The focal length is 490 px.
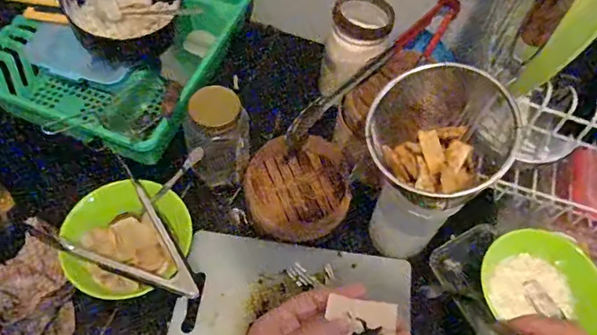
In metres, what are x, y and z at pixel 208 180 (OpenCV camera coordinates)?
(-0.122, 0.018, 0.670)

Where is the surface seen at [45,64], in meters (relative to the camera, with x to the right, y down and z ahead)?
(-0.387, -0.158, 0.753)

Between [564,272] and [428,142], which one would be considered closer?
[428,142]

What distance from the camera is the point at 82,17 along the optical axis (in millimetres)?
700

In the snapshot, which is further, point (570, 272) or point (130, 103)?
point (130, 103)

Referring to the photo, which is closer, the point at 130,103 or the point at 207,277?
the point at 207,277

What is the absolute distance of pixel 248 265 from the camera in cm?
65.4

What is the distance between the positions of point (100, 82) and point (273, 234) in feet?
1.17

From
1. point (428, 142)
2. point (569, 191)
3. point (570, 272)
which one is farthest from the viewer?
point (569, 191)

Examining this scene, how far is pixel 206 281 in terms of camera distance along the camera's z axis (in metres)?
0.63

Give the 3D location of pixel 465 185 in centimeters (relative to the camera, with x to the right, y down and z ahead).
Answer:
(18.0, 1.9, 53.1)

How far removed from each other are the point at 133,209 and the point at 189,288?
14.3 cm

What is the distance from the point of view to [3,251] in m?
0.61

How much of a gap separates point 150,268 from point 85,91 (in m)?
0.31

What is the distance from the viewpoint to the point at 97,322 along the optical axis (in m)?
0.59

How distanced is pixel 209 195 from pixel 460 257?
35.3cm

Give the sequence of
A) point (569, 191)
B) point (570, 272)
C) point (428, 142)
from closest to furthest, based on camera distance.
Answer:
1. point (428, 142)
2. point (570, 272)
3. point (569, 191)

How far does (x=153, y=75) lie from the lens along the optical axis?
774mm

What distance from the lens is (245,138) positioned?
68.3 centimetres

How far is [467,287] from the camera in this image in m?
0.66

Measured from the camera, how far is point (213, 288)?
62.7 cm

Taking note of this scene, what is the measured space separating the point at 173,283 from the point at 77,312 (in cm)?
14.2

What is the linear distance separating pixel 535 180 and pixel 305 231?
1.115 ft
